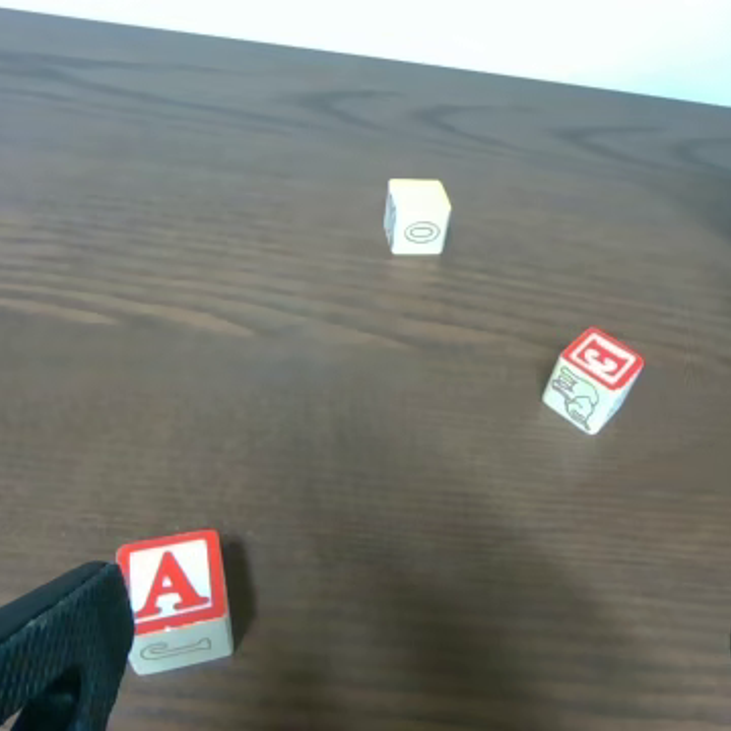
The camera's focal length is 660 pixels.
**If the gripper pushed the red-faced block @ 593,380 sideways away from itself, which way would the red-faced block @ 593,380 slide, right or left, from the camera's view?**
Right.

**Which side of the yellowish block @ 421,214, left or right in the camera view, faces away from the red-faced block @ 593,380?**
Left.

